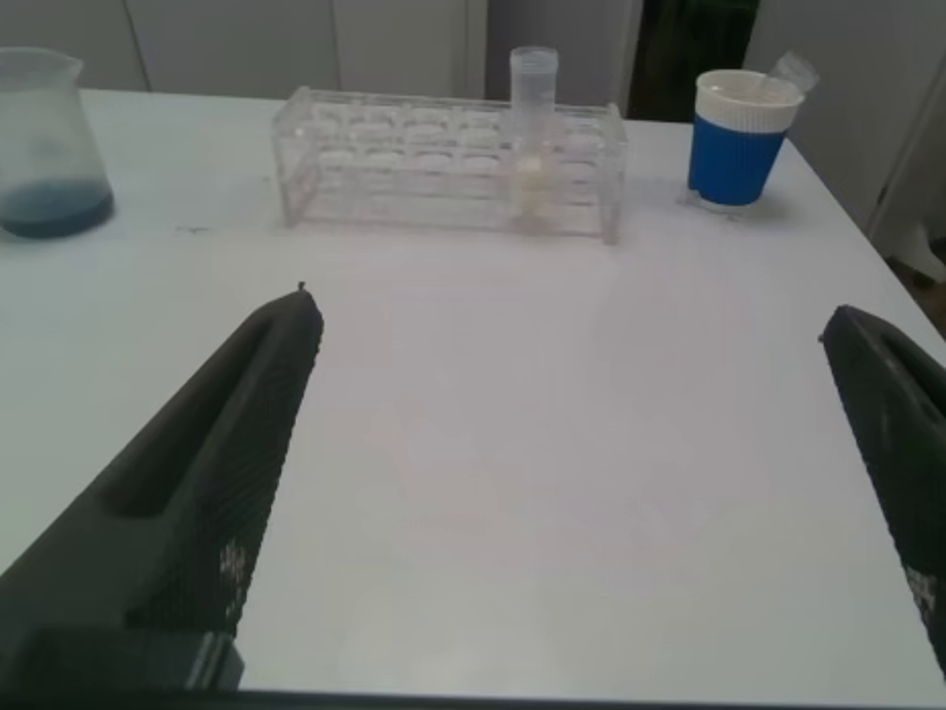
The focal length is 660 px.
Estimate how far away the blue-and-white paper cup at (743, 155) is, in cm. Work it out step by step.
Physical span ≈ 10.2 cm
Opposite edges: (739, 204), (751, 72)
Span in the image = √((751 − 739)² + (204 − 72)²) = 133 px
Depth = focal length × physical span ÷ span in the image = 660 × 10.2 ÷ 133 = 50.6 cm
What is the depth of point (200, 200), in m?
0.497
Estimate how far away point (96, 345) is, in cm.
36.8
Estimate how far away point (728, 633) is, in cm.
26.1
